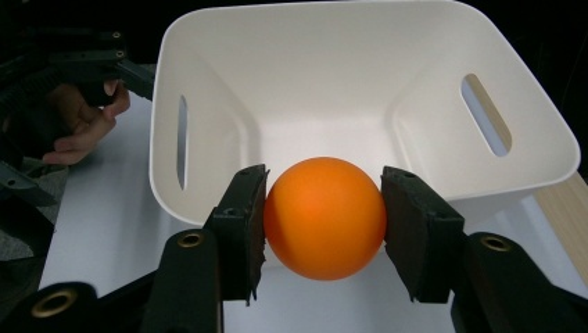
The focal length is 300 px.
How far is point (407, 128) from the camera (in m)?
0.361
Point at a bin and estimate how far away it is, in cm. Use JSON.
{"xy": [361, 89], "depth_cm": 33.9}
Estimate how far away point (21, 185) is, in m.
0.159
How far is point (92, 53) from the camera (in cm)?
21.6
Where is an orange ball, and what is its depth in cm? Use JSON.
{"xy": [325, 217], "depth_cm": 7.1}
